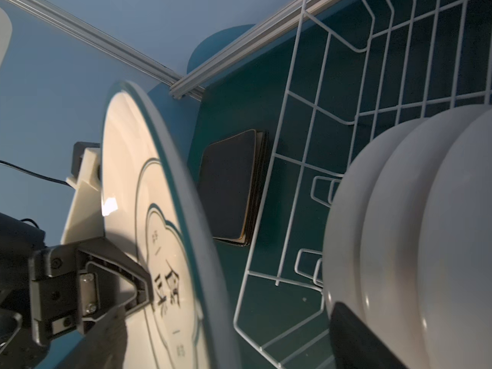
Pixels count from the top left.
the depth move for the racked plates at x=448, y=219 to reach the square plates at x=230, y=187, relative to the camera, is farther
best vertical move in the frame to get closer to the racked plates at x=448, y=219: up
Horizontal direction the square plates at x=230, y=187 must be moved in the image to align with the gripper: left.
